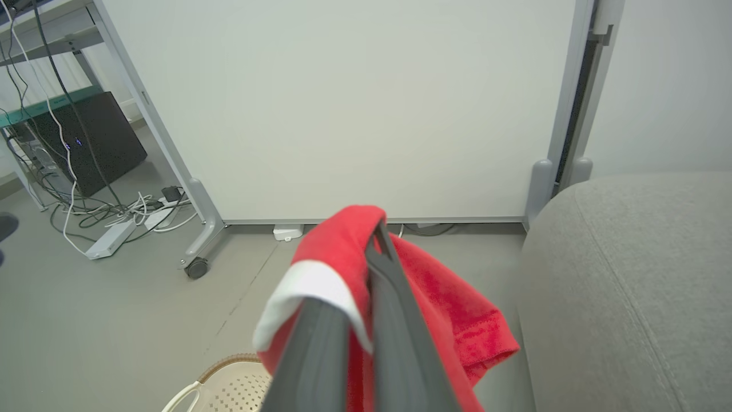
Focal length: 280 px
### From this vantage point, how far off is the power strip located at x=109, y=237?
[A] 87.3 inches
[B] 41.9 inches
[B]

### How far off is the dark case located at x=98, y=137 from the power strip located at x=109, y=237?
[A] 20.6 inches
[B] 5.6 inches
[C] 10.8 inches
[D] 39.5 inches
[D]

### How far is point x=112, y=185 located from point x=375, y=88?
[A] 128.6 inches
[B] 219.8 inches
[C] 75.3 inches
[C]

